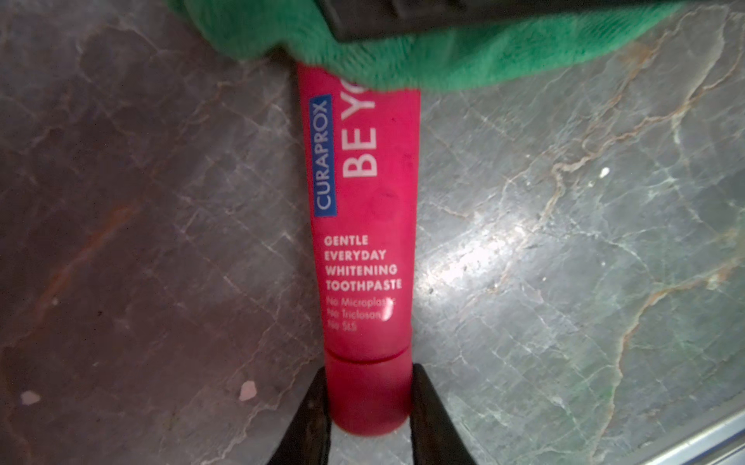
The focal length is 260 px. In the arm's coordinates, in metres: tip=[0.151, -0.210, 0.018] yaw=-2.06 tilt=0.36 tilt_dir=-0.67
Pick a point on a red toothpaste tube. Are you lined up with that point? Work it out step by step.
Red toothpaste tube: pixel (364, 217)
Going straight down, the gripper lands at: (370, 378)
Gap right in the picture ≈ -0.003 m
Gap up in the picture ≈ 0.056 m
Picture right, in the arm's axes = (cos(yaw), sin(yaw)) = (cos(-2.06), sin(-2.06)) = (-0.470, -0.883)
Picture up, in the arm's axes = (-sin(yaw), cos(yaw)) = (0.883, -0.470)
Move = gap right * picture right + gap up * picture up = -0.003 * (-0.470, -0.883) + 0.056 * (0.883, -0.470) = (0.051, -0.024) m
Goal = tip + move = (0.151, -0.210) + (0.051, -0.024) = (0.202, -0.234) m
Distance to move = sqrt(0.051^2 + (-0.024)^2) = 0.056 m
Lined up (within 0.02 m)? 0.056 >= 0.02, so no
